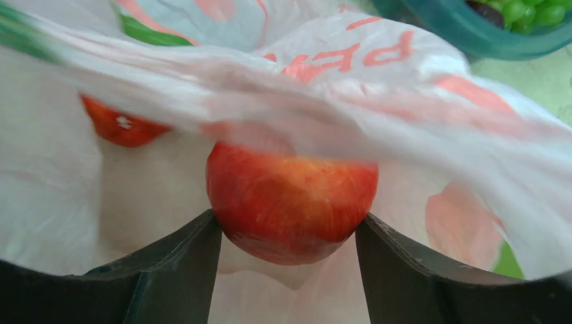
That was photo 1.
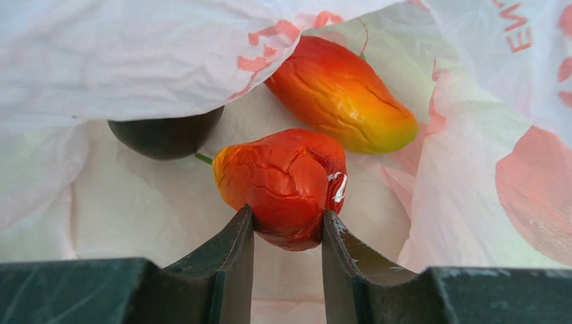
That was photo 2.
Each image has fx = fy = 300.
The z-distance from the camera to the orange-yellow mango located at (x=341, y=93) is 180 mm.
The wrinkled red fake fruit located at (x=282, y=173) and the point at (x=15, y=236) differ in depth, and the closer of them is the wrinkled red fake fruit located at (x=282, y=173).
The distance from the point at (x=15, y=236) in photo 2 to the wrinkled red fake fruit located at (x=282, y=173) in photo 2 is 175 mm.
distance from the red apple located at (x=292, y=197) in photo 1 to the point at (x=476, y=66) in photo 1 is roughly 288 mm
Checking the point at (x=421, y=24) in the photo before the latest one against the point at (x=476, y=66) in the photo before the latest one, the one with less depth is the point at (x=421, y=24) in the photo before the latest one.
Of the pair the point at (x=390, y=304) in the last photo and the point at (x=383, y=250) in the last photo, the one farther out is the point at (x=383, y=250) in the last photo.
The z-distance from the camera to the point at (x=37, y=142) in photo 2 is 191 mm.
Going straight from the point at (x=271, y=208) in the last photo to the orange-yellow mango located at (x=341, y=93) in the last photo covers 90 mm.
